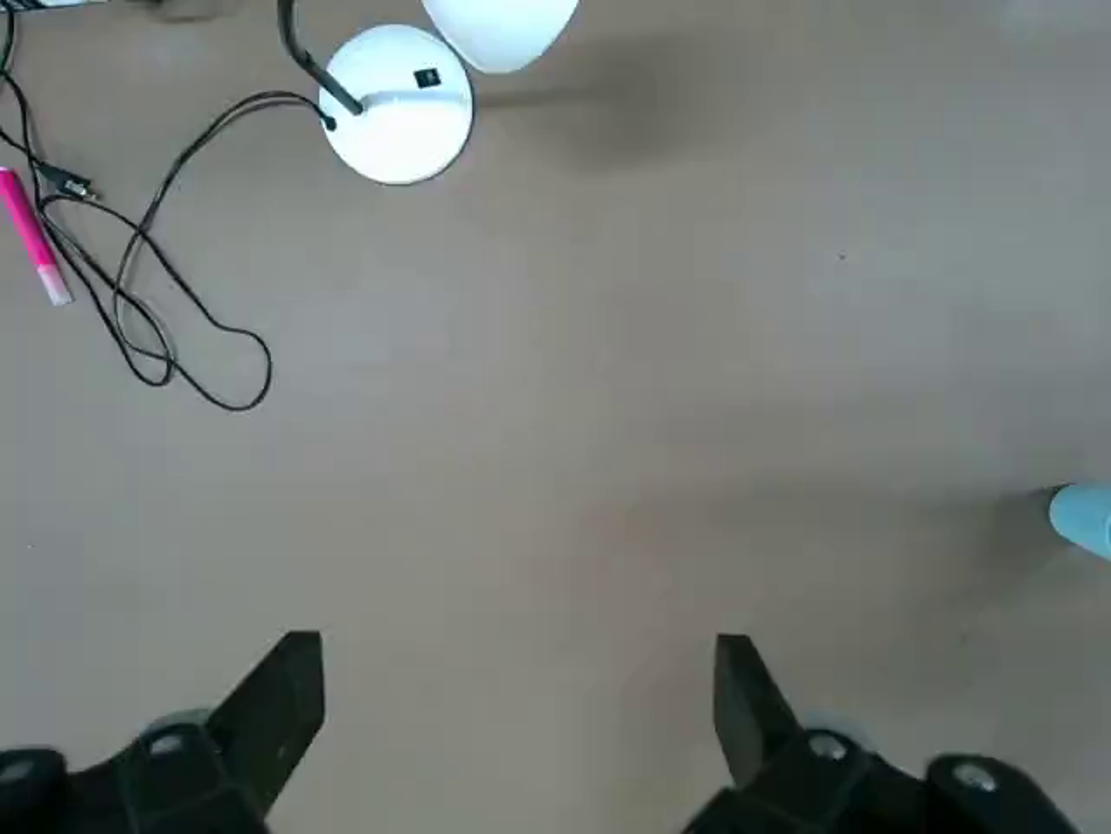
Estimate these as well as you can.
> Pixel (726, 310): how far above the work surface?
Relative to the work surface, the height of pixel (726, 310) is 0.0 in.
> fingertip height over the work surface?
The fingertips are 19.6 in off the work surface.
